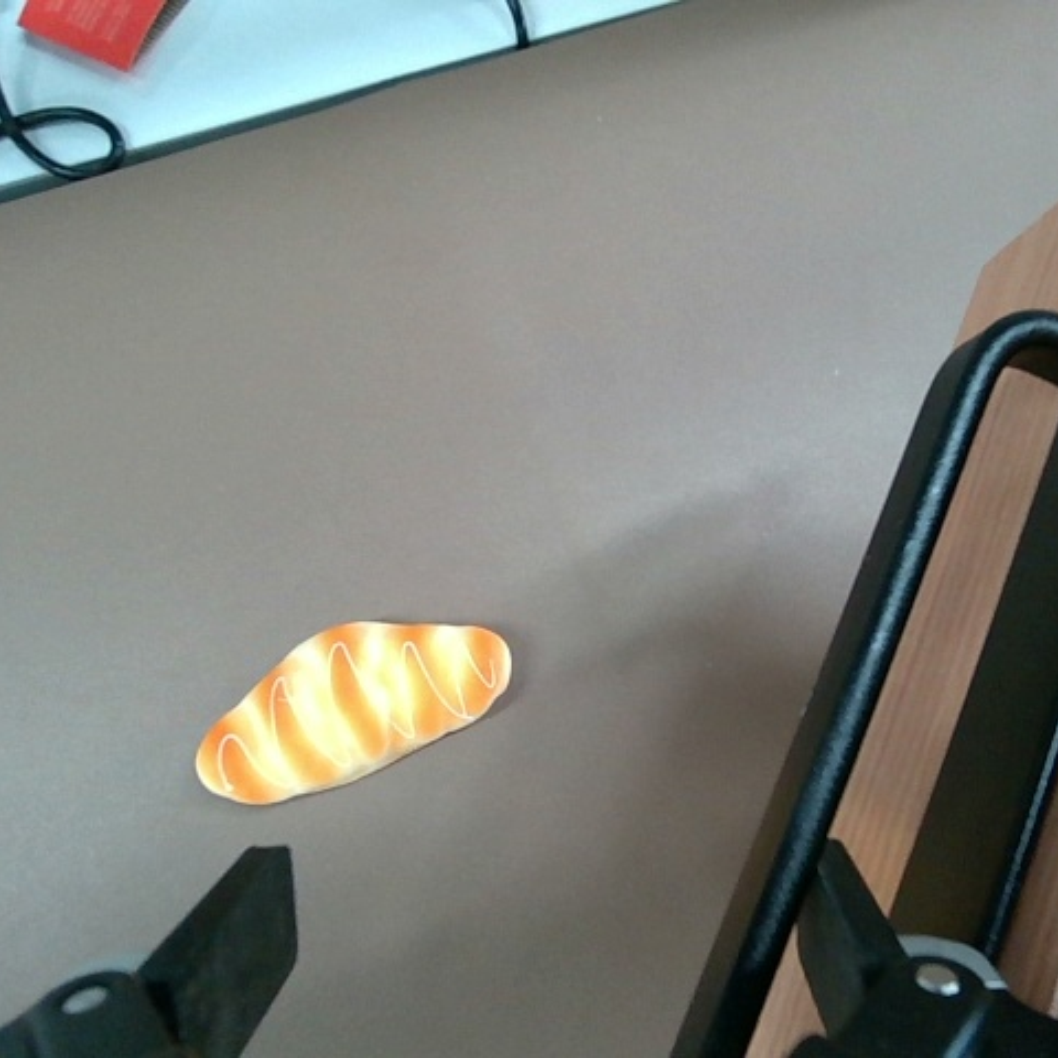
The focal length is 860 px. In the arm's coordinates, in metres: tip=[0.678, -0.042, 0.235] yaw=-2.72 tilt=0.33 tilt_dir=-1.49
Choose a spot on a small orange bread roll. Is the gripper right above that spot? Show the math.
Small orange bread roll: pixel (355, 706)
Spot straight below the gripper: (519, 729)
Gap right in the image ≈ -0.068 m
Gap up in the image ≈ 0.012 m
Image right, in the arm's axes = (cos(yaw), sin(yaw)) = (cos(-2.72), sin(-2.72)) = (-0.912, -0.409)
Image up, in the arm's axes = (-sin(yaw), cos(yaw)) = (0.409, -0.912)
Move = gap right · image right + gap up · image up = -0.068 · (-0.912, -0.409) + 0.012 · (0.409, -0.912) = (0.067, 0.017) m
Goal = tip + move = (0.678, -0.042) + (0.067, 0.017) = (0.745, -0.025) m
Distance to move = √(0.067² + 0.017²) = 0.069 m
Lined up (within 0.02 m)? 0.069 ≥ 0.02, so no
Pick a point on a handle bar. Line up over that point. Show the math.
Handle bar: pixel (904, 560)
Spot straight below the gripper: (519, 729)
Gap right in the image ≈ 0.057 m
Gap up in the image ≈ 0.044 m
Image right, in the arm's axes = (cos(yaw), sin(yaw)) = (cos(-2.72), sin(-2.72)) = (-0.912, -0.409)
Image up, in the arm's axes = (-sin(yaw), cos(yaw)) = (0.409, -0.912)
Move = gap right · image right + gap up · image up = 0.057 · (-0.912, -0.409) + 0.044 · (0.409, -0.912) = (-0.034, -0.063) m
Goal = tip + move = (0.678, -0.042) + (-0.034, -0.063) = (0.644, -0.105) m
Distance to move = √((-0.034)² + (-0.063)²) = 0.072 m
Lined up before the move (within 0.02 m)? 0.072 ≥ 0.02, so no
